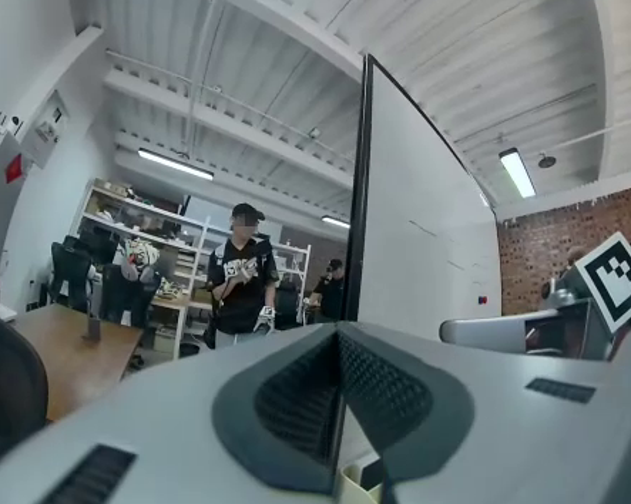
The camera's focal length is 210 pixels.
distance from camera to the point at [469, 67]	114 cm.
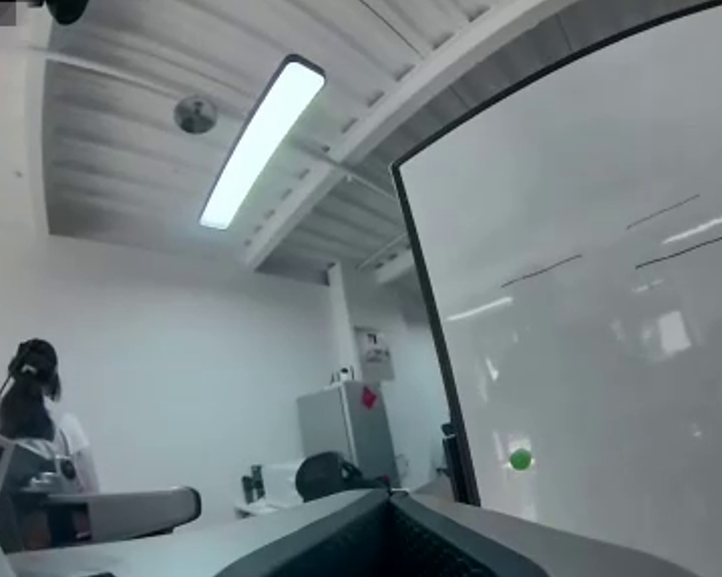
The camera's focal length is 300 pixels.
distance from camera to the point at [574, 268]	39 cm.
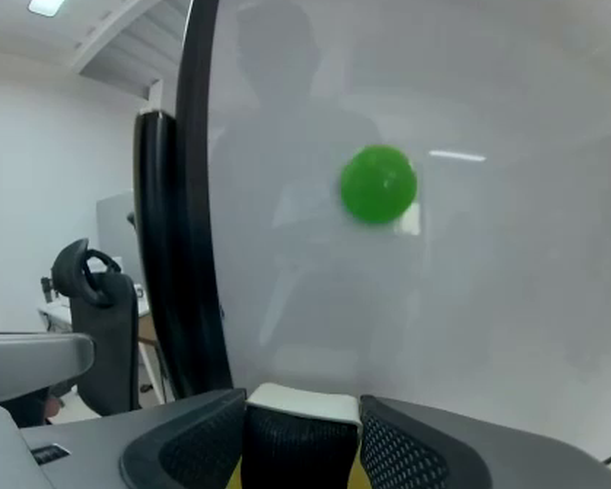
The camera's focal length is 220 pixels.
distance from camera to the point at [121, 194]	156 cm.
